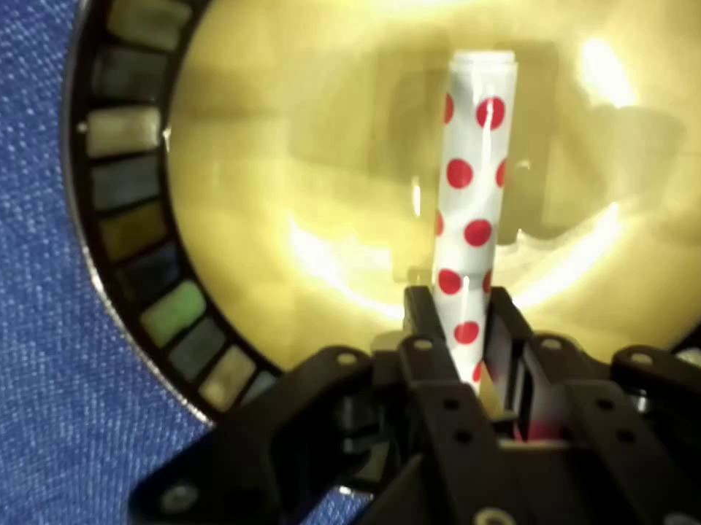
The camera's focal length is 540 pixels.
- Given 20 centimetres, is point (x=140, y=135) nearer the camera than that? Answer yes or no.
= yes
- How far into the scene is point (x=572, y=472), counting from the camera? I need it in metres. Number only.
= 0.089
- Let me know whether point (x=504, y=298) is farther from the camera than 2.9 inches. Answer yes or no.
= yes
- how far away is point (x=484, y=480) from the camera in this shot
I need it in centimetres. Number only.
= 7.6
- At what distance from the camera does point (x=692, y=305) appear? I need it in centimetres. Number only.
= 16.8
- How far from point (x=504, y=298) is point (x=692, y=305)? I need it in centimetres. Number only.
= 6.4
